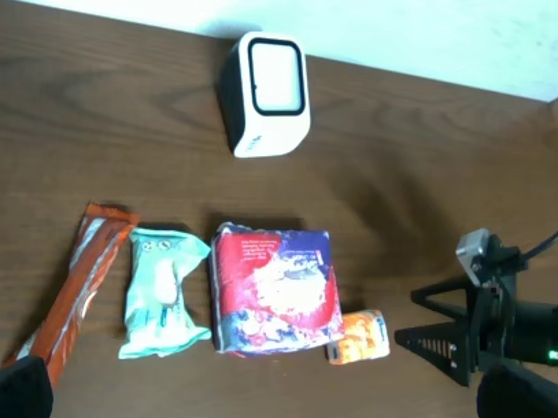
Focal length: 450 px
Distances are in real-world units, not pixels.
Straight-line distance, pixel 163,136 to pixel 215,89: 3.9 inches.
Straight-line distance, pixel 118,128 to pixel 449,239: 19.7 inches.
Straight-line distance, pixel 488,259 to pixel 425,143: 14.6 inches.
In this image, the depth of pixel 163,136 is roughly 19.4 inches.
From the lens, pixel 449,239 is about 27.0 inches away.
